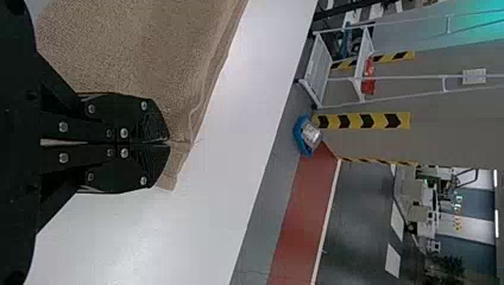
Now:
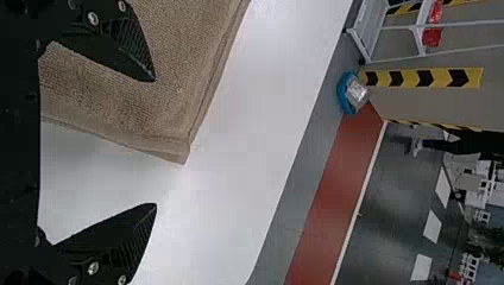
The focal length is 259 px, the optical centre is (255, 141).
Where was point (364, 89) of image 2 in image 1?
[317, 131]
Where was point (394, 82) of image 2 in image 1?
[342, 125]
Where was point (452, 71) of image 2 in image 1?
[387, 115]
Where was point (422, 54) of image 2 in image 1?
[362, 100]
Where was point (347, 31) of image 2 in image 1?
[299, 81]
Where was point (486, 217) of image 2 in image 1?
[438, 247]
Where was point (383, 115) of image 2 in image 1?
[336, 154]
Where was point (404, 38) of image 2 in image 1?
[346, 88]
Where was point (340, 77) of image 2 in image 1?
[296, 121]
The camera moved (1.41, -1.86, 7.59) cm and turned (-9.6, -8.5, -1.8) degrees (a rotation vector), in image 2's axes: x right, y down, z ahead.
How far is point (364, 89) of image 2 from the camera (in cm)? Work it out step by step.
Match in image 1: (317, 131)
Lens distortion: small
Without the rotation = (317, 131) rotated by (9.6, 8.5, 1.8) degrees = (362, 88)
Shift in x = 362 - 364 = -2 px, too small to triangulate
Depth by eye ≈ 197.6 cm
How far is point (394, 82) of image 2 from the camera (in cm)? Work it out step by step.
Match in image 1: (342, 125)
Lens distortion: small
Without the rotation = (342, 125) rotated by (9.6, 8.5, 1.8) degrees = (392, 82)
Shift in x = 392 - 394 = -2 px, too small to triangulate
Depth by eye ≈ 197.8 cm
